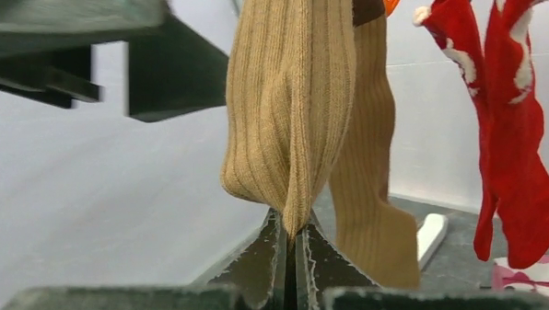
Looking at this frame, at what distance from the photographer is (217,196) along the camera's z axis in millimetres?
802

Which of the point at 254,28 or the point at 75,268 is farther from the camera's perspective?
the point at 75,268

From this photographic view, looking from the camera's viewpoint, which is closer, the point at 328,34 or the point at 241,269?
the point at 241,269

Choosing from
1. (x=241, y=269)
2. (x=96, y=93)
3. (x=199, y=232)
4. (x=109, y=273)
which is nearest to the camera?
(x=241, y=269)

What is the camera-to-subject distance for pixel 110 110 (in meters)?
0.663

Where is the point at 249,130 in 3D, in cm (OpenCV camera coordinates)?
(-0.8, -0.8, 12.7)

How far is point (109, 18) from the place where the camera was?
12.4cm

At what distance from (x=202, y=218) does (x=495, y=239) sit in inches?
20.25

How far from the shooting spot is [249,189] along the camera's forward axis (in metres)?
0.127

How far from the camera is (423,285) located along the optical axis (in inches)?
20.13

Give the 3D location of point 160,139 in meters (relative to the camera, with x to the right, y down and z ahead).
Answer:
(-0.200, -0.027, 0.720)

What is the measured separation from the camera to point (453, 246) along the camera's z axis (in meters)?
0.554

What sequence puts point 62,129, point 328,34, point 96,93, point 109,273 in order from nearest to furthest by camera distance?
point 328,34, point 96,93, point 62,129, point 109,273

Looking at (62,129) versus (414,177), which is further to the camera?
(414,177)

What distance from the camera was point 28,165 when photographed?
59.9 cm

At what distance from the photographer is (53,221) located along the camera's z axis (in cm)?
62.5

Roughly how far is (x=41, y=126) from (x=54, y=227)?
15.5 cm

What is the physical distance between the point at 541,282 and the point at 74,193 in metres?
0.645

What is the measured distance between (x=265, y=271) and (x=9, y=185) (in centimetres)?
62.7

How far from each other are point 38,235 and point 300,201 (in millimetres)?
629

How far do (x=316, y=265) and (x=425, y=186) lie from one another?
0.654 metres

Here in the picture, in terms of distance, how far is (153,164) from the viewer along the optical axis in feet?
2.346

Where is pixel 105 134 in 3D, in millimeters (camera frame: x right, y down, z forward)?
(-273, -32, 662)
